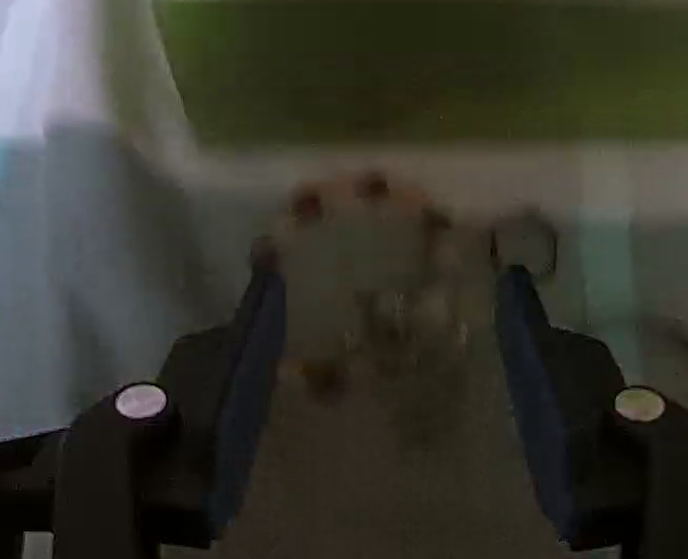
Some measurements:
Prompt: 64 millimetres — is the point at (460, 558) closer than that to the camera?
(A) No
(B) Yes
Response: (A) No

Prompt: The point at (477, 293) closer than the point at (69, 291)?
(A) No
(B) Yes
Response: (A) No

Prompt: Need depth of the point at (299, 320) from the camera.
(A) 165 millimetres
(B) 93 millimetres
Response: (A) 165 millimetres

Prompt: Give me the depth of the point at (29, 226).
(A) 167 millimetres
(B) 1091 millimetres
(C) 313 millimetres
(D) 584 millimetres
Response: (A) 167 millimetres

